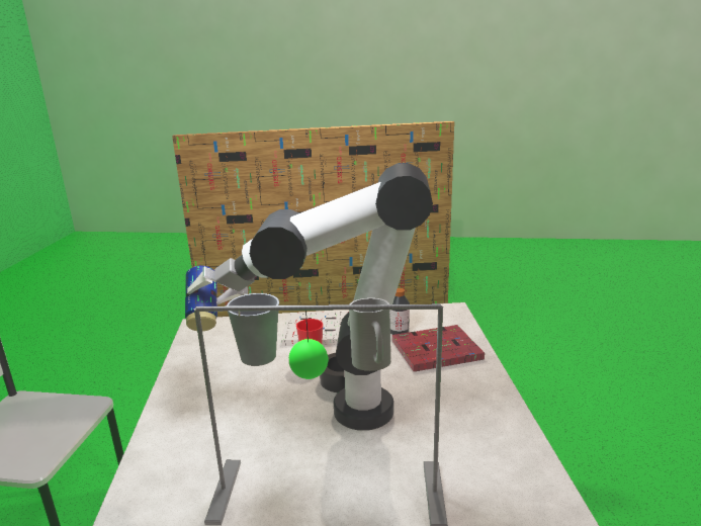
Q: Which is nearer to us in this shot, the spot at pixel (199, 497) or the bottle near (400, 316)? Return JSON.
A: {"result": "spot at pixel (199, 497)"}
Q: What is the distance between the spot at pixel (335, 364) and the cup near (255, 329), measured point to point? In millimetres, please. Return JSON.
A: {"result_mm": 534}
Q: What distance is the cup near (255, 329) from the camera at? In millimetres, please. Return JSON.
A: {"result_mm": 943}
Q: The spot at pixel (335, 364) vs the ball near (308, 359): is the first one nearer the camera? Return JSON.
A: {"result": false}
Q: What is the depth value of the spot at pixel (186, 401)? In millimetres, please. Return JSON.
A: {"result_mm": 1354}
